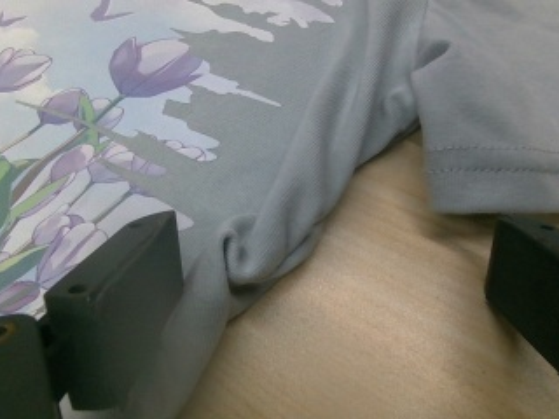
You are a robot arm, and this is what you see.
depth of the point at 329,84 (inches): 5
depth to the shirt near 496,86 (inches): 4
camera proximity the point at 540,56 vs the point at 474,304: point at 474,304
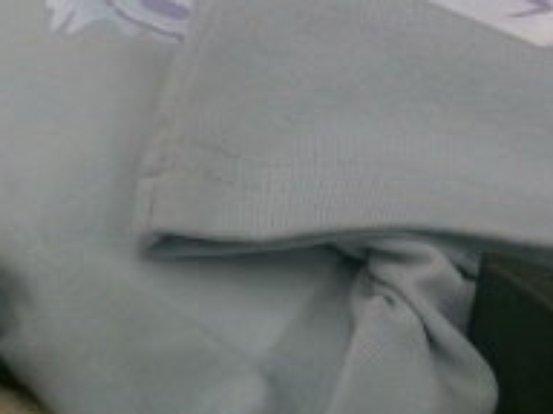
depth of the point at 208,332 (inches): 3
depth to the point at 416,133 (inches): 4
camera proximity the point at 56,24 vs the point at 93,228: point at 93,228
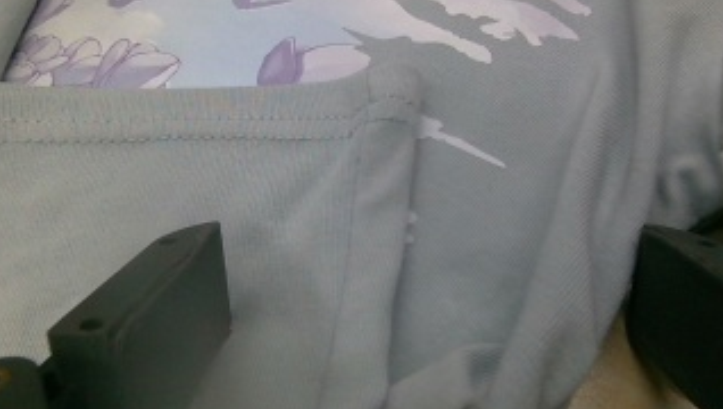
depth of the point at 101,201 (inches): 4
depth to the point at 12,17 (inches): 6
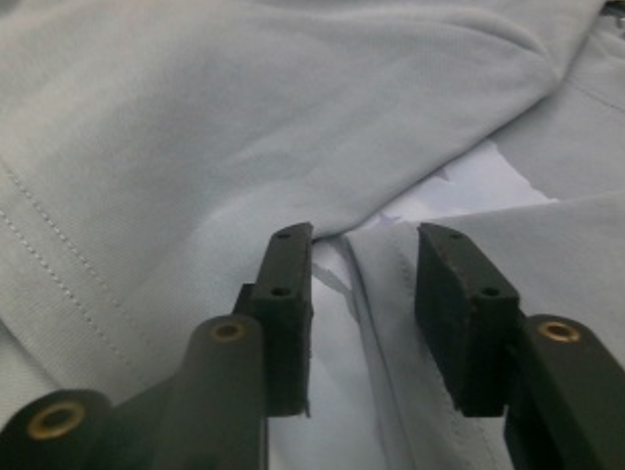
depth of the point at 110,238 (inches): 4
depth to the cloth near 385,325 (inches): 4
